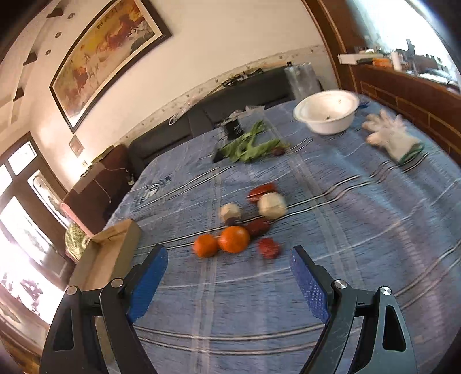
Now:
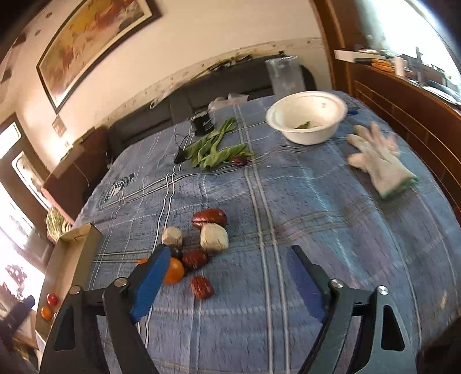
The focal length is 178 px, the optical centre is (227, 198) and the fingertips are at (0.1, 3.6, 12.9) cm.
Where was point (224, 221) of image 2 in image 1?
[280, 191]
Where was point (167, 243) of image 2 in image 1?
[227, 218]
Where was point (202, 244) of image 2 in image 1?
[263, 212]
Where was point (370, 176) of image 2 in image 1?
[387, 149]
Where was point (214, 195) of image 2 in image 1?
[262, 178]
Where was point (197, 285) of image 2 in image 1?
[264, 247]
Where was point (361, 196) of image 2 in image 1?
[383, 162]
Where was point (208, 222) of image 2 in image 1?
[266, 192]
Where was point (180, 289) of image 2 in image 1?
[246, 257]
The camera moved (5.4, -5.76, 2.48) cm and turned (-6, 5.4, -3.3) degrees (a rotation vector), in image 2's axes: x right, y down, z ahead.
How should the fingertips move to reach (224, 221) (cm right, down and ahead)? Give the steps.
Same point in image 1: (280, 191)
Lens distortion: small
Without the rotation = (280, 191) rotated by (6, -5.4, 3.3) degrees = (263, 175)
Disparity in y = 175 - 221 = -46 px
Pixels from centre = 175 - 198 = -23 px
Depth = (focal length · move down - pixels from centre · move ahead) / disparity = (178 · (-5.76) - (-23) · 2.48) / (-46) = (-1025.28 - (-57.04)) / (-46) = -968.24 / (-46) = 21.0 cm
Right of the camera = (x - centre x) · depth / focal length = (224 - 227) · 21.0 / 178 = -0.4 cm
Down from the camera = (y - centre y) · depth / focal length = (221 - 198) · 21.0 / 178 = 2.7 cm
From the fingertips = (right, down, depth) - fingertips = (-0.4, 2.7, 21.0) - (0.1, 3.6, 12.9) = (-0.5, -0.9, 8.1) cm
If I closed now, would that point be between the fingertips? no
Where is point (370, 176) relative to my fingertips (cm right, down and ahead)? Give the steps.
Same point in image 1: (387, 149)
Lens distortion: too large to triangulate
Estimated depth ≈ 18.1 cm
Right of the camera ≈ 19.5 cm
Down from the camera ≈ -3.0 cm
From the fingertips = (right, down, depth) - fingertips = (19.5, -3.0, 18.1) - (0.1, 3.6, 12.9) = (19.4, -6.6, 5.2) cm
If I closed now, would that point be between the fingertips? no
